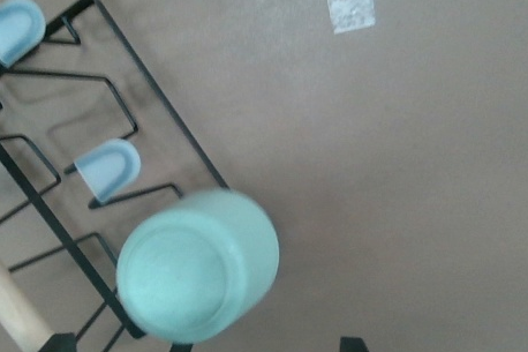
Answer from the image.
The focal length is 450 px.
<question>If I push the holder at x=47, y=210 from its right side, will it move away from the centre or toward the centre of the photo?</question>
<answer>away from the centre</answer>
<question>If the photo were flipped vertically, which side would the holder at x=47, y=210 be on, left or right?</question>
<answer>left</answer>
